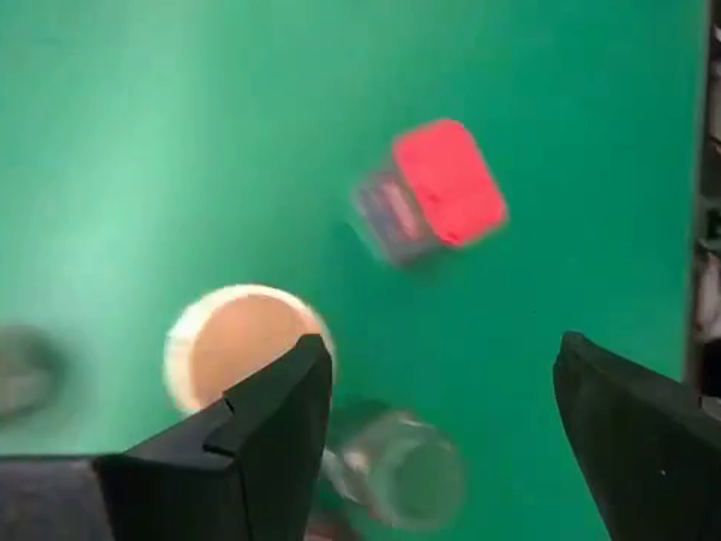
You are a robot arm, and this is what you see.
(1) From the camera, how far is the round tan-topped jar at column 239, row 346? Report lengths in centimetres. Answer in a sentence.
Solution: The camera is separated from the round tan-topped jar at column 239, row 346 by 19.3 cm.
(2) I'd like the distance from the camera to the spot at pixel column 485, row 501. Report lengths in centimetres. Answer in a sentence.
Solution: Relative to the camera, the spot at pixel column 485, row 501 sits at a depth of 34.4 cm.
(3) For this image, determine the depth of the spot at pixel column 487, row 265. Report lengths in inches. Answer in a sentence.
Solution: The range from the camera to the spot at pixel column 487, row 265 is 14.6 in.
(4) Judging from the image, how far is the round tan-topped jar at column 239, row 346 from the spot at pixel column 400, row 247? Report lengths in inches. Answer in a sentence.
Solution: Measured point to point, the round tan-topped jar at column 239, row 346 and the spot at pixel column 400, row 247 are 5.8 in apart.
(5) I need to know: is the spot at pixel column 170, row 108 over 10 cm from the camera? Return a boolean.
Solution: true
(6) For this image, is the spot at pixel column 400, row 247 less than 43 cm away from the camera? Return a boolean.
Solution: true
